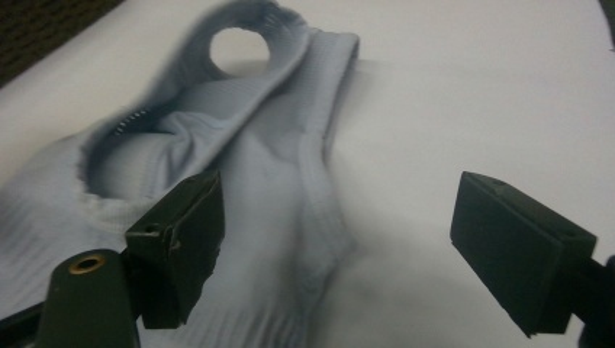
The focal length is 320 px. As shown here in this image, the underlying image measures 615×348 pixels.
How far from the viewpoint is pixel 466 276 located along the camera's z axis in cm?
15.7

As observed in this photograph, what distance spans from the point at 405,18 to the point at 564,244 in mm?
308

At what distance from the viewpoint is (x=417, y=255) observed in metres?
0.167

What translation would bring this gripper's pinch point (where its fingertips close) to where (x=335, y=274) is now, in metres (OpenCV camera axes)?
(0.006, 0.047, 0.055)

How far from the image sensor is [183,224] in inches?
2.72

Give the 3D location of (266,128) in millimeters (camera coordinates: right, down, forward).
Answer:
(-27, -30, 208)

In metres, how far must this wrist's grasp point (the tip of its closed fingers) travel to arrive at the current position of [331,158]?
0.106

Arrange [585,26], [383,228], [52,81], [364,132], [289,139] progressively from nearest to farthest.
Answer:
[383,228] → [289,139] → [364,132] → [585,26] → [52,81]

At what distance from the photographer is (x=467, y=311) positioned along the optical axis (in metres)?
0.147

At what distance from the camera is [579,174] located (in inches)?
7.14

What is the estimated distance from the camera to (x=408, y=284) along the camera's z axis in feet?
0.521

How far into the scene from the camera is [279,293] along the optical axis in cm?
14.2

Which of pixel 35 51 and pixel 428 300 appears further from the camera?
pixel 35 51

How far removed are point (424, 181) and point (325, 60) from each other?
11.6cm

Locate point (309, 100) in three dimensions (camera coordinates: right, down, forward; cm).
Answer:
(0.2, -5.3, 22.8)

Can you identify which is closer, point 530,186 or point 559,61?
point 530,186

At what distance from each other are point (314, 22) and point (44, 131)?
0.915 feet

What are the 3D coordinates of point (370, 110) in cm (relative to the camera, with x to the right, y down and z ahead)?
(4.8, -4.8, 24.0)

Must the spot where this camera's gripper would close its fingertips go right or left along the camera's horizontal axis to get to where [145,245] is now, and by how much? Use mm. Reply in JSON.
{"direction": "left", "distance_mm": 41}

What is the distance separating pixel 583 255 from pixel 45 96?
42.1 cm

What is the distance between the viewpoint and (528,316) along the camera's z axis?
7.1 cm

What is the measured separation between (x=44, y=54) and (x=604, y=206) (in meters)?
0.533

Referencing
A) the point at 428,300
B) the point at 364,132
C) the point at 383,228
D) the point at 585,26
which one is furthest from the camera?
the point at 585,26

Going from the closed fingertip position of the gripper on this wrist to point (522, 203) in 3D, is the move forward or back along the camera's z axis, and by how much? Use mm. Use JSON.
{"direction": "back", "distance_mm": 36}

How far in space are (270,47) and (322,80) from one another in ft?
0.180

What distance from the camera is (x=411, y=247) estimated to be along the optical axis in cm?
17.1

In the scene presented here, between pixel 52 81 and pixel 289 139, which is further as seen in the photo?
pixel 52 81
